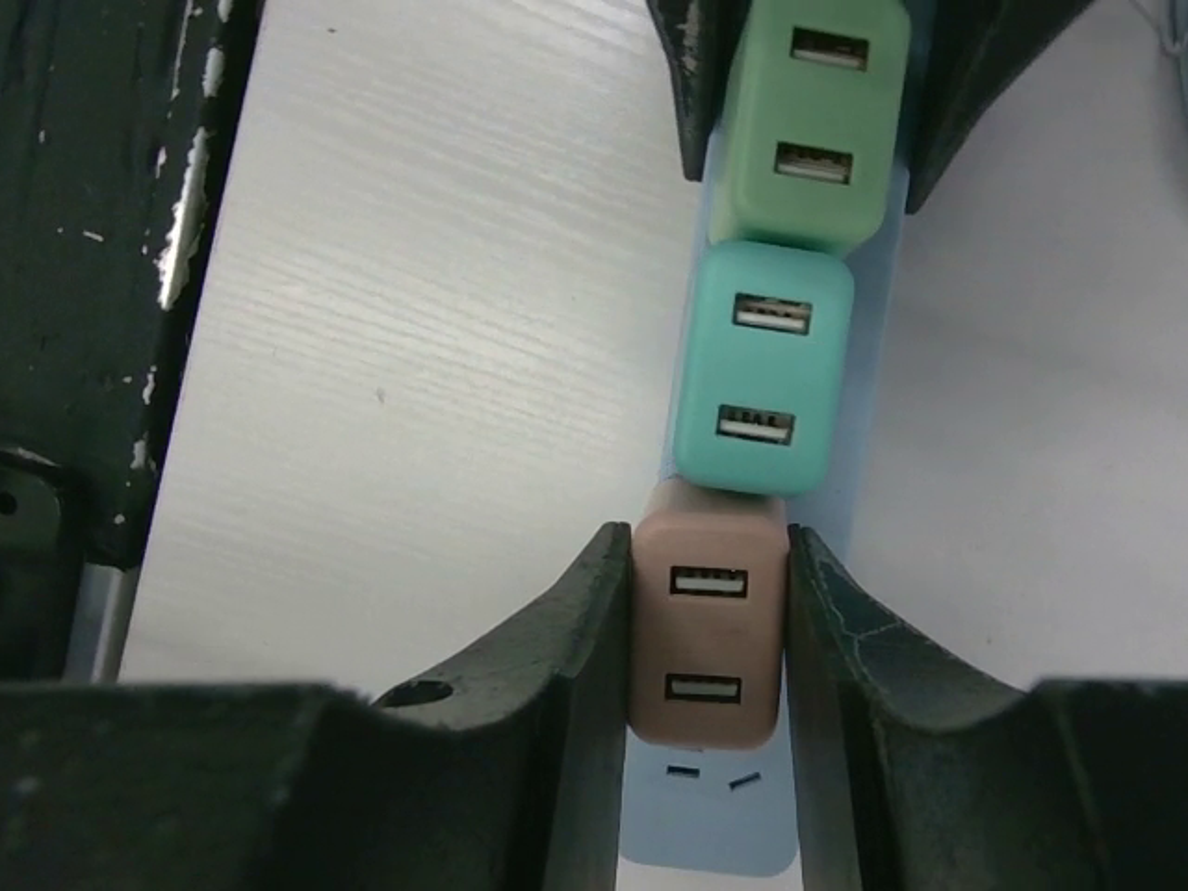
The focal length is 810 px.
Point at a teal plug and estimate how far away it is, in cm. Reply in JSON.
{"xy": [761, 362], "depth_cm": 12.9}
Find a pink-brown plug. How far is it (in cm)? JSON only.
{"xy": [711, 624], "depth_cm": 12.6}
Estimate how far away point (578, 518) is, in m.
0.224
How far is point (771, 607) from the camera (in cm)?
12.6
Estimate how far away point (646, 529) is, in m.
0.126
